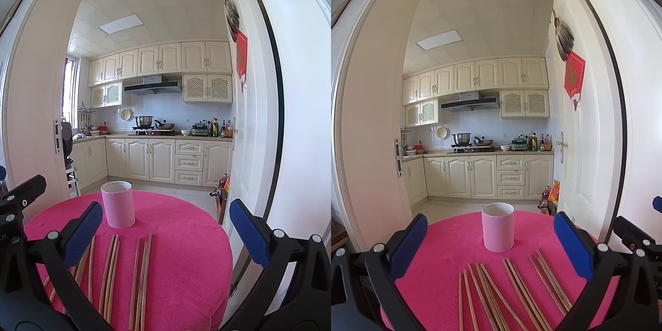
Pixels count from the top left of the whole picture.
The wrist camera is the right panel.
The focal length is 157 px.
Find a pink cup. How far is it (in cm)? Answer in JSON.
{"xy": [497, 226], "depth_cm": 34.9}
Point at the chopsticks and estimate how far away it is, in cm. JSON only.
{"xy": [517, 289], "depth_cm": 23.7}
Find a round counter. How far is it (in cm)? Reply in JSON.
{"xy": [448, 244], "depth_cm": 39.6}
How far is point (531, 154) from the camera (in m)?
2.149
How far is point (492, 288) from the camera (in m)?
0.246
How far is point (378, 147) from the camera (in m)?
0.406
